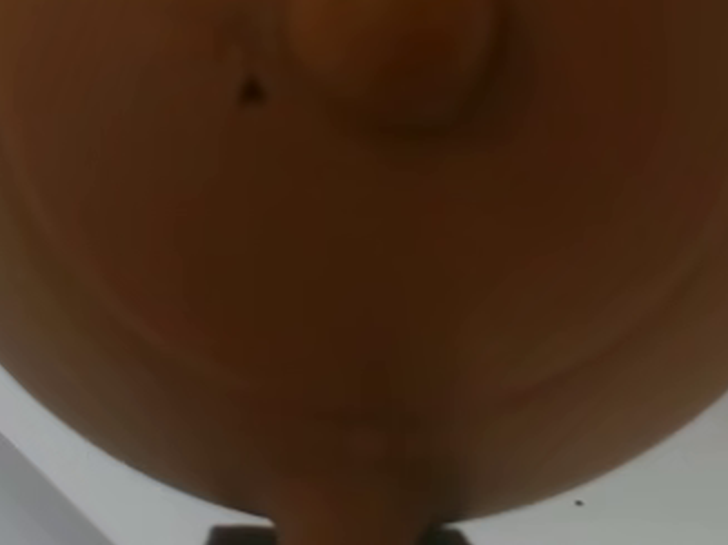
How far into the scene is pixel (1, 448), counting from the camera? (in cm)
38.0cm

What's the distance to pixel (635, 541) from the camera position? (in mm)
325mm

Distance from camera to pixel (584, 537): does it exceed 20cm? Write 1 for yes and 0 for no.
1

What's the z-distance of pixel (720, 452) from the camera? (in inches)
11.3in

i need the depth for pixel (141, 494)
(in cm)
38.2cm

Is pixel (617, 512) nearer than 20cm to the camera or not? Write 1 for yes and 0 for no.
0

